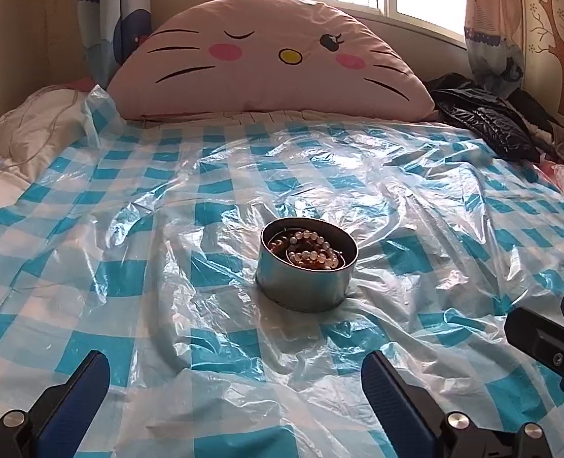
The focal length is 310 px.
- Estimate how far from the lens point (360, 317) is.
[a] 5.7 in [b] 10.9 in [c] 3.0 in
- [b]
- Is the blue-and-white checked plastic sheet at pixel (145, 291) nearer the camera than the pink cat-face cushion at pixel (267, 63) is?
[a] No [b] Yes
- [b]
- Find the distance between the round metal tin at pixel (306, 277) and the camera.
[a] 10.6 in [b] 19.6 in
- [a]
